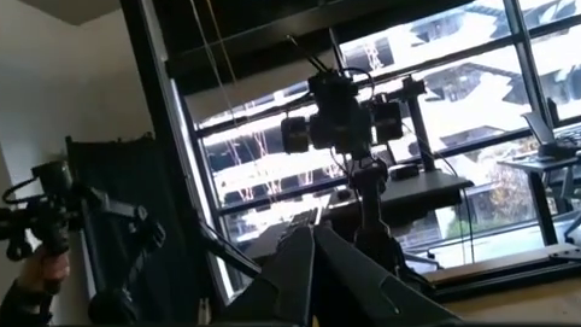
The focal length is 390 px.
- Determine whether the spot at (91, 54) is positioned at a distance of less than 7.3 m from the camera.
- Yes.
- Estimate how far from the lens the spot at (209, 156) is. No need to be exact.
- Around 3.8 m.
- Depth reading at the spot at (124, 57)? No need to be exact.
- Around 3.3 m.
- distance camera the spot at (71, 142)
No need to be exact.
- Around 2.9 m.
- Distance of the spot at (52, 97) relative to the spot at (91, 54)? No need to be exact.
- Around 0.6 m.
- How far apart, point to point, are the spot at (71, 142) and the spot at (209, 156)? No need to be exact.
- Around 1.2 m.
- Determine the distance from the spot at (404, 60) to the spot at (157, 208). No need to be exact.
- Around 2.5 m.
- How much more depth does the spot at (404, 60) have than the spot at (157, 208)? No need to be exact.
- Around 0.5 m.
